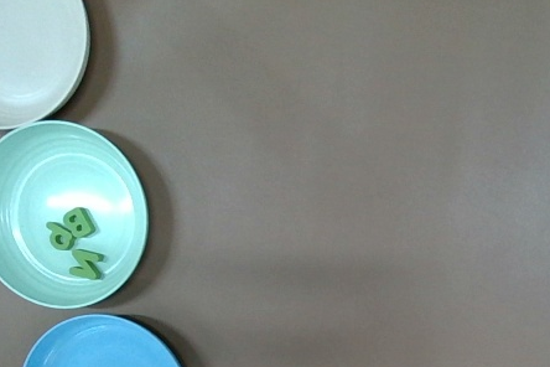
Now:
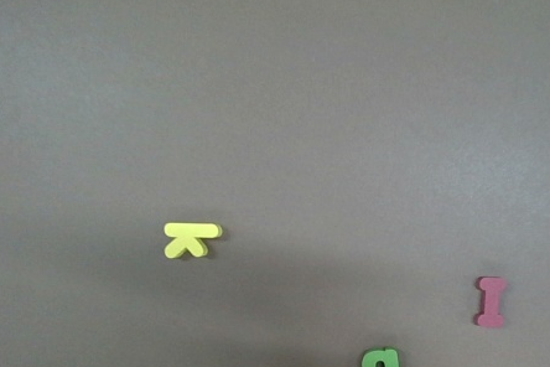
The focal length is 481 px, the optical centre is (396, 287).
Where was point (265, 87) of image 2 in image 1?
[509, 305]
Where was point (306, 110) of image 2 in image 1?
[535, 314]
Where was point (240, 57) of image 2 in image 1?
[493, 291]
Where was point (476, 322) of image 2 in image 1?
out of view
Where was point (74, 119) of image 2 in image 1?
[403, 340]
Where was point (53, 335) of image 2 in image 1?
out of view
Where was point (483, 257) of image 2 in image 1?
out of view
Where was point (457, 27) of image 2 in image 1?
out of view
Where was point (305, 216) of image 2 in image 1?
out of view
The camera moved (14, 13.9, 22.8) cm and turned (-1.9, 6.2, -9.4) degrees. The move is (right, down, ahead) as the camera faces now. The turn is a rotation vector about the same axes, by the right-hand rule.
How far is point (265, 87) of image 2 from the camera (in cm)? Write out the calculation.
In image 1: (509, 305)
Lens distortion: small
With the camera's turn undone = (509, 305) rotated by (1.9, -6.2, 9.4) degrees = (452, 303)
Disparity in y = 303 − 87 = 216 px
Pixels from centre = 303 − 287 = 16 px
Depth = (focal length × move down − pixels from centre × move ahead) ÷ disparity = (481 × 13.9 − 16 × 22.8) ÷ 216 = (6685.9 − 364.8) ÷ 216 = 6321.1 ÷ 216 = 29.3 cm
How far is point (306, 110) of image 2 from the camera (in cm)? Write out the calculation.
In image 1: (535, 314)
Lens distortion: small
With the camera's turn undone = (535, 314) rotated by (1.9, -6.2, 9.4) degrees = (475, 315)
Disparity in y = 315 − 110 = 205 px
Pixels from centre = 315 − 287 = 28 px
Depth = (focal length × move down − pixels from centre × move ahead) ÷ disparity = (481 × 13.9 − 28 × 22.8) ÷ 205 = (6685.9 − 638.4) ÷ 205 = 6047.5 ÷ 205 = 29.5 cm
